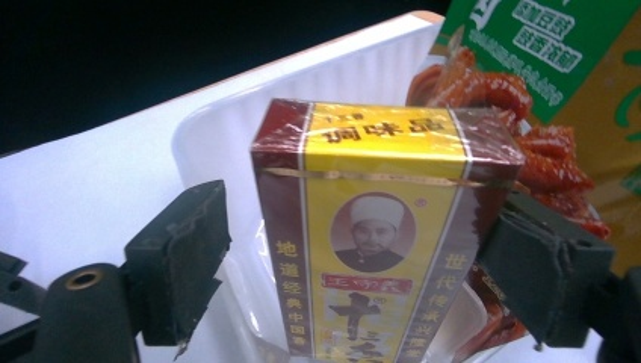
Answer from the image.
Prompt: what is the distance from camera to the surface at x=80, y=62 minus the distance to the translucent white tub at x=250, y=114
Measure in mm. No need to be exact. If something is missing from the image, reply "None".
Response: around 497mm

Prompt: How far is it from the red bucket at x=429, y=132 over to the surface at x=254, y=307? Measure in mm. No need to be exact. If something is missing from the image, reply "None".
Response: None

